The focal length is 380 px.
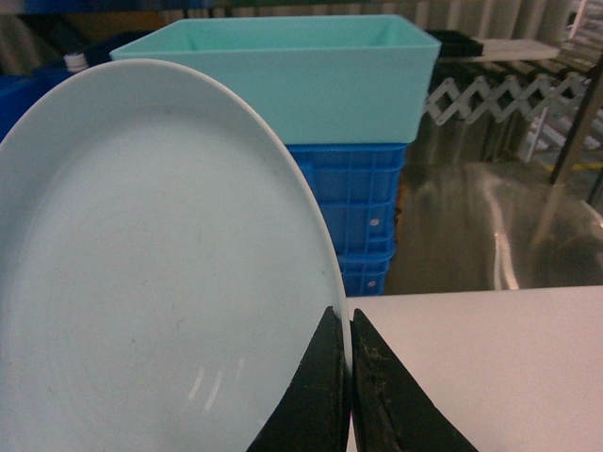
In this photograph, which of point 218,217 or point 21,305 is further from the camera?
point 21,305

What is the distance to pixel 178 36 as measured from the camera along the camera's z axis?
0.55 metres

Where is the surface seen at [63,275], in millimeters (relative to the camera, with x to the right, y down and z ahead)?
(-97, 16, 150)

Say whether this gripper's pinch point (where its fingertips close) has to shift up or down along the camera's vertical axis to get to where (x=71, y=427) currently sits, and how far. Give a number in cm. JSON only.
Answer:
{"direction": "down", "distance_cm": 4.6}

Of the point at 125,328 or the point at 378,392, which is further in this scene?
the point at 125,328

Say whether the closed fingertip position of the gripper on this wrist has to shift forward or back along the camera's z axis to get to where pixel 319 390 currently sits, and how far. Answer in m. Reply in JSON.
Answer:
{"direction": "back", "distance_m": 0.031}

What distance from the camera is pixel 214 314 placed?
12.1 cm

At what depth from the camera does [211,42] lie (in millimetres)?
582

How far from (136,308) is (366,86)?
0.32 metres

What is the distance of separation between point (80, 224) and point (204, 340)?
0.07 metres

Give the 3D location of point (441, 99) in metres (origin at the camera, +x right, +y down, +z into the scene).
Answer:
(0.426, -0.431, 1.194)

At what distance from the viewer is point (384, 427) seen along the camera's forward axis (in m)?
0.07

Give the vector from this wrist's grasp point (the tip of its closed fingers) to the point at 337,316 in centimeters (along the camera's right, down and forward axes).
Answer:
(-0.2, -0.4, -1.2)

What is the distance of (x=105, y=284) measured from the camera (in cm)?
14.1

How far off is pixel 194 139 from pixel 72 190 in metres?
0.06

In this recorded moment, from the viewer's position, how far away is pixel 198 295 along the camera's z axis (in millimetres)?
124

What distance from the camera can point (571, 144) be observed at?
3.510 feet

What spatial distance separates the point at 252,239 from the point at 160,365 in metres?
0.05

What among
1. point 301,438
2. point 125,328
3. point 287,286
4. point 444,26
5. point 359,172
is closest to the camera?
point 301,438

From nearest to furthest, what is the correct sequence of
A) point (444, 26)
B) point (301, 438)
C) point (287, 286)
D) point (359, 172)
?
point (301, 438) → point (287, 286) → point (359, 172) → point (444, 26)

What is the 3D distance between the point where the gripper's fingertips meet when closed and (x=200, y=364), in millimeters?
51

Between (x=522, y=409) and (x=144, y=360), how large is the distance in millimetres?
414

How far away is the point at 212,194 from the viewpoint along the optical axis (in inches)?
4.85

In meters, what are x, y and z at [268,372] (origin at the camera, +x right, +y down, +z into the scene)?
(-0.011, 0.040, 0.111)

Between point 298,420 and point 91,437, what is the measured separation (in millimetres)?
107

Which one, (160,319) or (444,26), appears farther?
(444,26)

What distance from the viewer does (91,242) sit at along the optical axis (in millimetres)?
146
